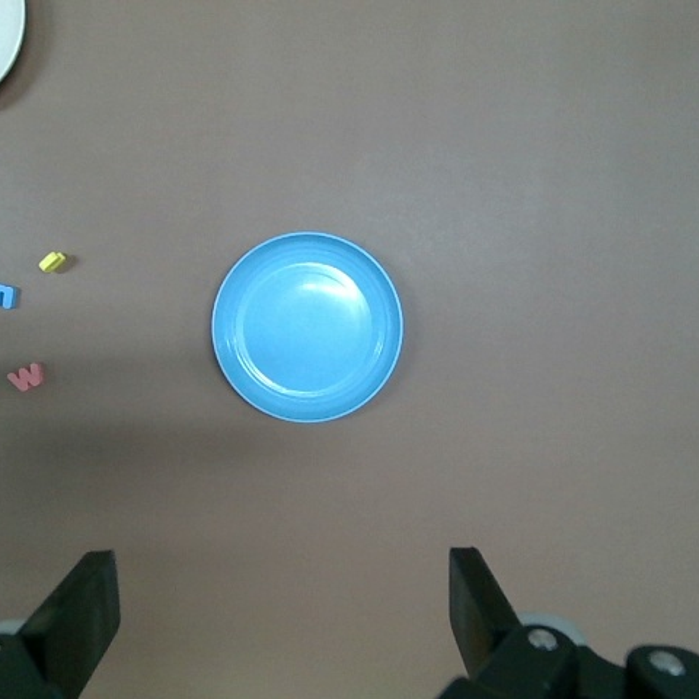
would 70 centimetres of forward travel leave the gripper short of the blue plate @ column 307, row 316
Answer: Nope.
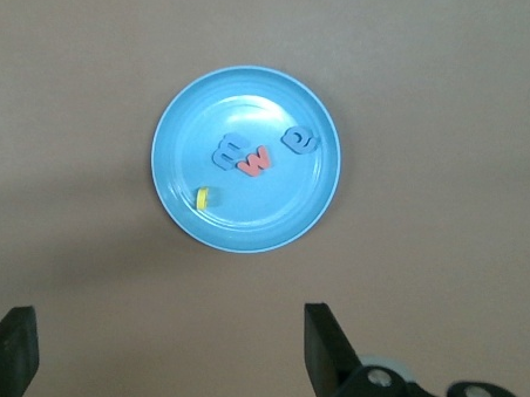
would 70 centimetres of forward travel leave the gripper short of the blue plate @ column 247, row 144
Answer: Nope.
